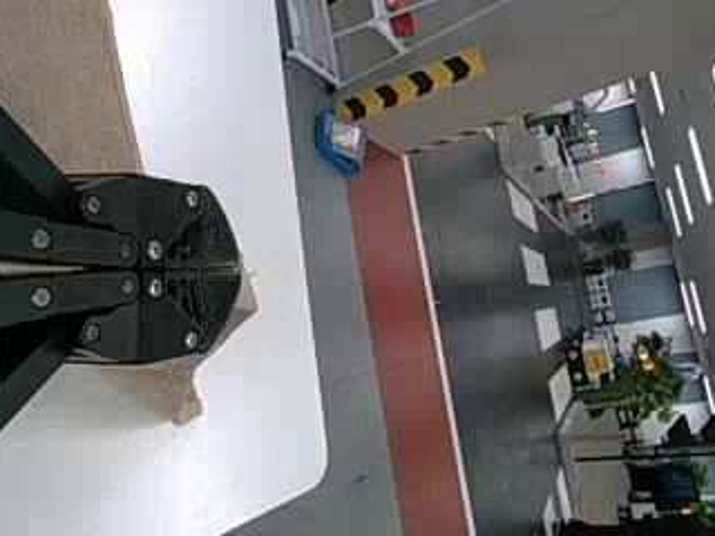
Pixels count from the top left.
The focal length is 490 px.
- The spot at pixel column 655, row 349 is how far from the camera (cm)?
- It's roughly 902.8 cm from the lens.
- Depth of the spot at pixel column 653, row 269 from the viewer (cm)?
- 1197.1 cm.
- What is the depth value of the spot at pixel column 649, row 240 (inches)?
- The spot at pixel column 649, row 240 sits about 469.1 in away.
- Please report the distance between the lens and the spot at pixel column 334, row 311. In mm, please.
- Around 2172 mm.
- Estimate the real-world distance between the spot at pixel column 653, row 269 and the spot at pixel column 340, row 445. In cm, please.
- Roughly 1269.3 cm.
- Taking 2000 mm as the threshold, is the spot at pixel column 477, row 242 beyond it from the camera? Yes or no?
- yes
